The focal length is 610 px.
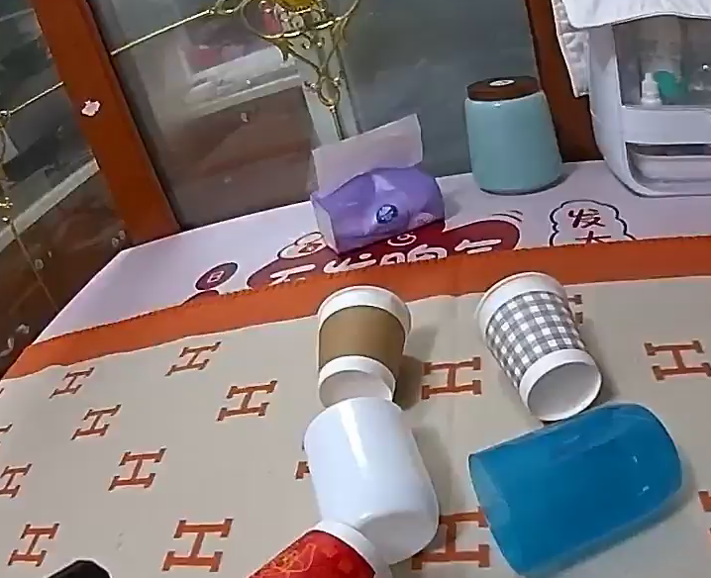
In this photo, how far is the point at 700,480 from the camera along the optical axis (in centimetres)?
30.4

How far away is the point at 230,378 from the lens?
0.54 meters

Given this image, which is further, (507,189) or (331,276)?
(507,189)

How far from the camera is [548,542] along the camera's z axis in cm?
26.2

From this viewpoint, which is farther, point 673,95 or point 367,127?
point 367,127

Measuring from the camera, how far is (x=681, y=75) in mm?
580

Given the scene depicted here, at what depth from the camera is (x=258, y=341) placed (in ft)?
1.89

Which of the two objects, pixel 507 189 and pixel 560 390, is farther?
pixel 507 189

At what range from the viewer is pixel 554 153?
71.9 centimetres

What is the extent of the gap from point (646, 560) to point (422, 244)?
1.459 feet

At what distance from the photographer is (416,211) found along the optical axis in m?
0.69

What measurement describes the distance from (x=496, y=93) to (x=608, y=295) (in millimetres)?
316

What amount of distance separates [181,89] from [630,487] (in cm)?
84.2

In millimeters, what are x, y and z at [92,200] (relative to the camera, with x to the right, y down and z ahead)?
(-882, -345, 1925)

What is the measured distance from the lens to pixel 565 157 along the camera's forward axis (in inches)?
31.64

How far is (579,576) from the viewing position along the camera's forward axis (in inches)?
10.82

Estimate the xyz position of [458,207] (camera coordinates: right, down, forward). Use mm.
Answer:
(124, -103, 738)

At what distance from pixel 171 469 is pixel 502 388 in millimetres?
263

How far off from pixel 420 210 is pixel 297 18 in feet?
1.17

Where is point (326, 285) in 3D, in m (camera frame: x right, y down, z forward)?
(-0.030, -0.004, 0.638)

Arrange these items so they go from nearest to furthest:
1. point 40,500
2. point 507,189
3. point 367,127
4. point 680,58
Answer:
point 40,500
point 680,58
point 507,189
point 367,127

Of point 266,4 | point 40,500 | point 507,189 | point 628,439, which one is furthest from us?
point 266,4

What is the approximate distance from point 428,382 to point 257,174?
1.943ft
